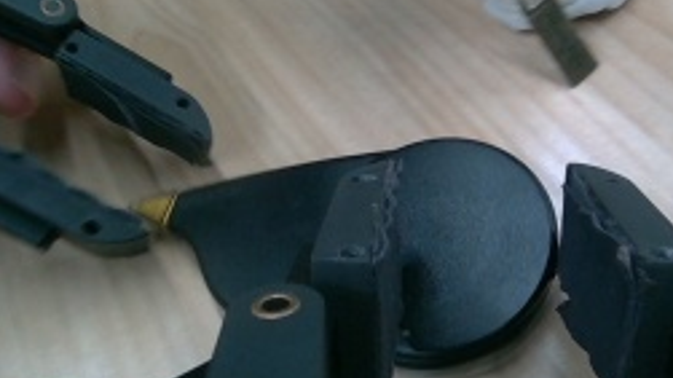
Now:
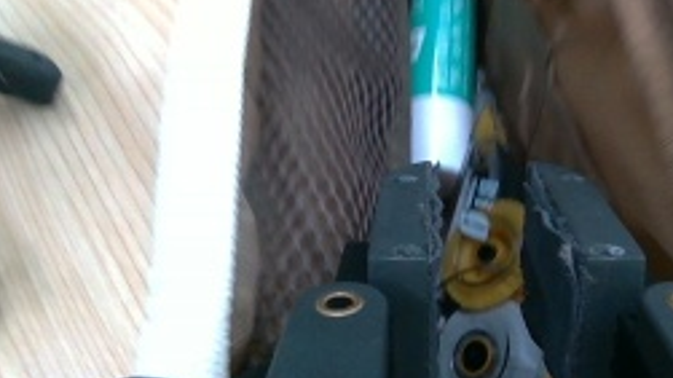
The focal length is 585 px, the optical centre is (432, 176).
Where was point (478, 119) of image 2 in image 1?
out of view
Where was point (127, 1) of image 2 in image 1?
out of view
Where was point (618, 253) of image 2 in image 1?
on the gripper
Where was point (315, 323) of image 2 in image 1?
on the gripper
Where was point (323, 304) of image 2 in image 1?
on the gripper
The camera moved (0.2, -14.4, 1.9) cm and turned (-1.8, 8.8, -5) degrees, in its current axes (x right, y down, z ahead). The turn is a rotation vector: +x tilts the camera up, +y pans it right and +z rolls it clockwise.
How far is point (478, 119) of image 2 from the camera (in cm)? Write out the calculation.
In image 1: out of view, so can't triangulate
Estimated depth ≈ 18.5 cm
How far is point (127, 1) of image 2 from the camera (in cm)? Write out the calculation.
In image 1: out of view, so can't triangulate
Estimated depth ≈ 26.0 cm
